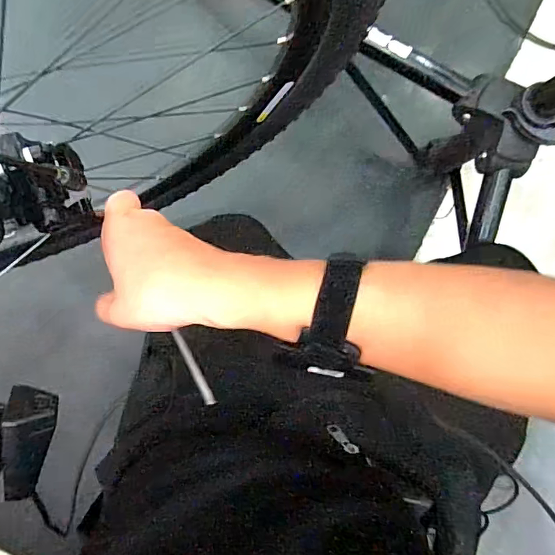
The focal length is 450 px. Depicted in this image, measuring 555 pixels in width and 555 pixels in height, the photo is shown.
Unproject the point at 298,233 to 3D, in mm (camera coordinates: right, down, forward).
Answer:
(34, -83, 891)

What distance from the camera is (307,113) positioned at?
32.69 inches

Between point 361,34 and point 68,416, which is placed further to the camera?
point 68,416

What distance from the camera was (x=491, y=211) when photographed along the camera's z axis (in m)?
0.689

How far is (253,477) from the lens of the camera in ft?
1.401

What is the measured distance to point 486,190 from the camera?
0.687 meters

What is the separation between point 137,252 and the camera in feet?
0.907

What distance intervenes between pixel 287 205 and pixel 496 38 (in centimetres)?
52.9

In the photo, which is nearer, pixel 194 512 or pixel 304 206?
pixel 194 512

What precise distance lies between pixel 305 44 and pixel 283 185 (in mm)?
527

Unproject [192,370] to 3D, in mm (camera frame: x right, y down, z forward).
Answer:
(-65, 71, 332)

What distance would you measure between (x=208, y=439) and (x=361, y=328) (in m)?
0.261

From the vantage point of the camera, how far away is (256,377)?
0.444 m

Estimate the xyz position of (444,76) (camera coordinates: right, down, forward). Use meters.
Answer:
(0.236, -0.290, 0.694)

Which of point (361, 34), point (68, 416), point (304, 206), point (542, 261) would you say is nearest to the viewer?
point (361, 34)

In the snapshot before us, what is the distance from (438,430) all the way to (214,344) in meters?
0.216

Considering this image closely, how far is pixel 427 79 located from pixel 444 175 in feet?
0.700

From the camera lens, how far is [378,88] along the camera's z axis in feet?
2.970

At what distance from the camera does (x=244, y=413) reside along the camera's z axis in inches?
17.43

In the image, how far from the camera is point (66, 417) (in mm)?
679

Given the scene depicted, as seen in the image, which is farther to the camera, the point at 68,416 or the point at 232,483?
the point at 68,416

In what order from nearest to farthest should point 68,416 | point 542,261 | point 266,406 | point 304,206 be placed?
point 266,406, point 68,416, point 304,206, point 542,261

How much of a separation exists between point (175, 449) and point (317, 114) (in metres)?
0.623
